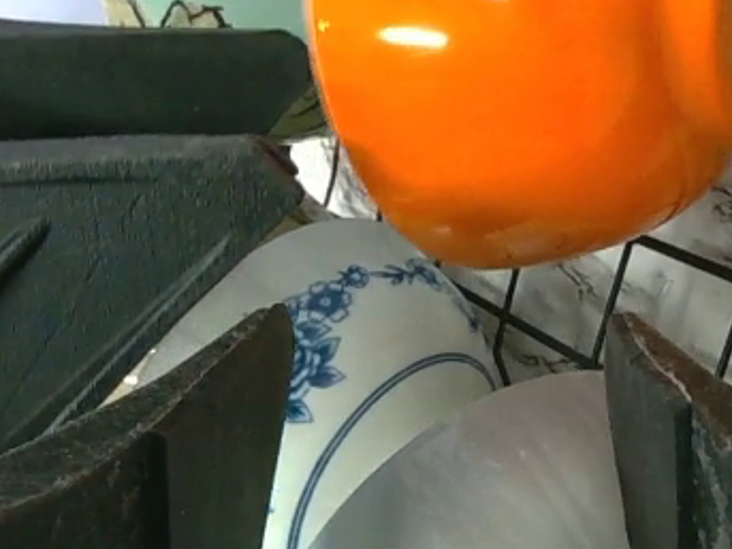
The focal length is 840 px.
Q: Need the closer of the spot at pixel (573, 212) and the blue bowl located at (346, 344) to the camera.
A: the spot at pixel (573, 212)
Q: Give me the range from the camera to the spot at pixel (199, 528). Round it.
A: approx. 0.10 m
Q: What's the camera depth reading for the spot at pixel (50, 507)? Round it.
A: approx. 0.07 m
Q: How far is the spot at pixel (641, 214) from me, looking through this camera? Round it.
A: approx. 0.15 m
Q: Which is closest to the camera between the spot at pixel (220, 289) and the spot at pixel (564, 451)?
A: the spot at pixel (564, 451)
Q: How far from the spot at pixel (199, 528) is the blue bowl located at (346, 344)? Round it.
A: approx. 0.10 m
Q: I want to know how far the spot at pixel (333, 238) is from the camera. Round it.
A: approx. 0.22 m
